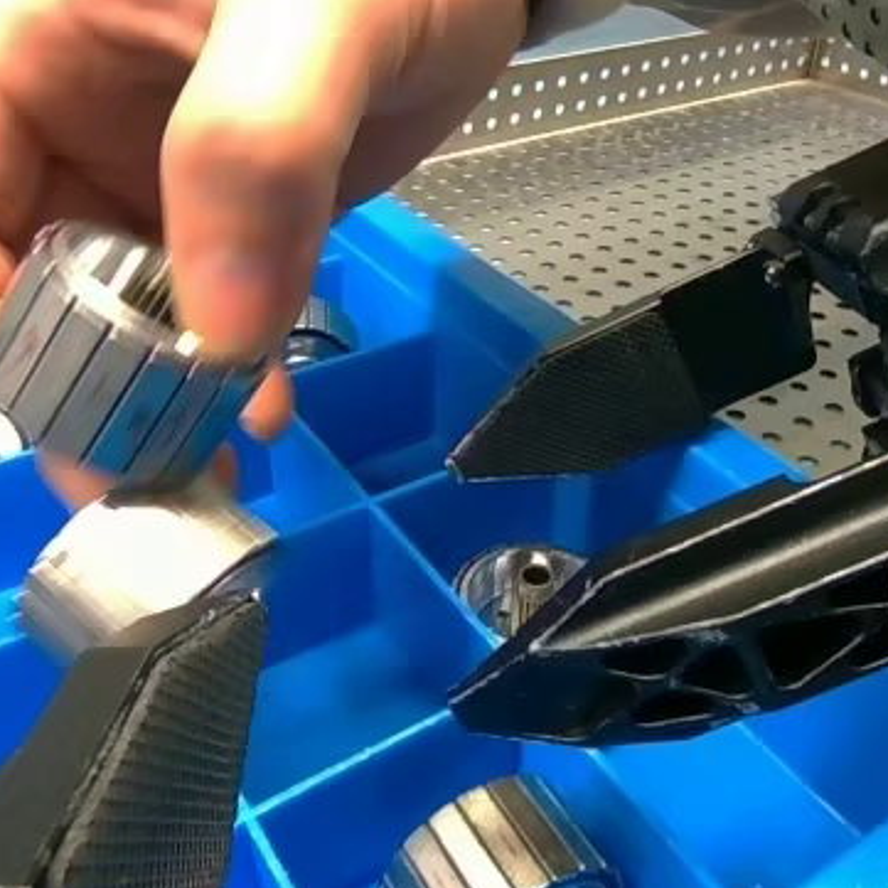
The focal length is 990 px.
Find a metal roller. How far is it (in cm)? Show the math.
Location: (111, 389)
Edges: (6, 300), (237, 416)
Apparent size = √((237 − 6)² + (416 − 300)²) = 258 px
Real size ≈ 3.3 cm
Distance from the camera = focal length × real size / apparent size = 990 × 3.3 / 258 = 12.7 cm
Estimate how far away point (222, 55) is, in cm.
12.2
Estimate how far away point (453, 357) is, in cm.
26.4
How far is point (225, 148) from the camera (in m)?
0.12
